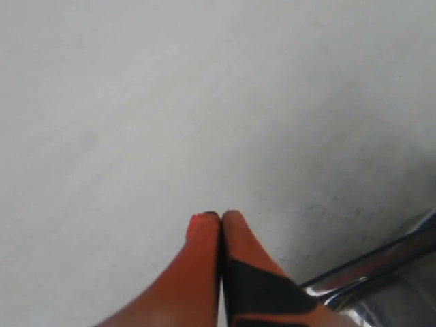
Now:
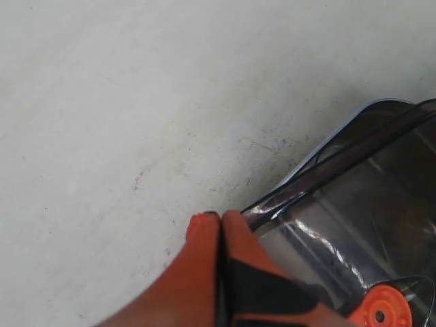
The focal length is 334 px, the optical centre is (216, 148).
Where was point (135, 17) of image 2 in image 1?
[211, 81]
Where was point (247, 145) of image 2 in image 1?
[319, 213]
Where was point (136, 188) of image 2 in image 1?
hidden
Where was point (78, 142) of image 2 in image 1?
[151, 199]
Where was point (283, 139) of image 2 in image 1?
[357, 210]
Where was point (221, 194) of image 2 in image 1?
[292, 265]
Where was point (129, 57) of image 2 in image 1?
[204, 118]
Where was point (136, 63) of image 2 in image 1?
[210, 123]
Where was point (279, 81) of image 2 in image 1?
[350, 148]
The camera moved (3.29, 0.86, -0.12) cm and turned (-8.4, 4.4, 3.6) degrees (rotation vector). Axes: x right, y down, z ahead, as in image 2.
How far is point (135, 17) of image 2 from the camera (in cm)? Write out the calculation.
Match in image 1: (211, 81)
Lens distortion: small
Corrected for the turn = (211, 81) rotated by (8.4, -4.4, -3.6) degrees = (178, 29)
Disparity in x = 178 - 135 = 43 px
Pixels from centre = 178 - 216 = -38 px
Depth = (focal length × move right - pixels from centre × move ahead) / disparity = (334 × 3.29 - (-38) × (-0.12)) / 43 = (1098.86 - 4.56) / 43 = 1094.3 / 43 = 25.4 cm
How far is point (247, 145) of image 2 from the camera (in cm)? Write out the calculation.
Match in image 1: (319, 213)
Lens distortion: small
Corrected for the turn = (319, 213) rotated by (8.4, -4.4, -3.6) degrees = (292, 157)
Disparity in x = 292 - 247 = 45 px
Pixels from centre = 292 - 216 = 76 px
Depth = (focal length × move right - pixels from centre × move ahead) / disparity = (334 × 3.29 - 76 × (-0.12)) / 45 = (1098.86 - (-9.12)) / 45 = 1107.98 / 45 = 24.6 cm
